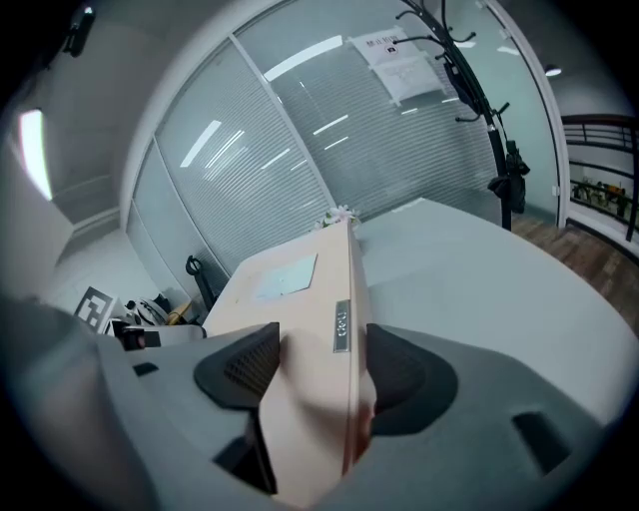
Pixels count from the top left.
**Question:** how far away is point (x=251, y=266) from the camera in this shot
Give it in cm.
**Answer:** Approx. 19.7 cm.

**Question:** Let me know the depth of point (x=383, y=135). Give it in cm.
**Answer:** Approx. 58.7 cm.

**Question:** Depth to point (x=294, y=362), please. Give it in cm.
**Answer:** Approx. 8.3 cm.

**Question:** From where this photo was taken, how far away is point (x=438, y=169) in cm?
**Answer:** Approx. 59.4 cm.

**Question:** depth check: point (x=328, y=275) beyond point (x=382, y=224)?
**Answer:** No.

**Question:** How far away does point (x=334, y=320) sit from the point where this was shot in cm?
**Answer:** Approx. 9.6 cm.

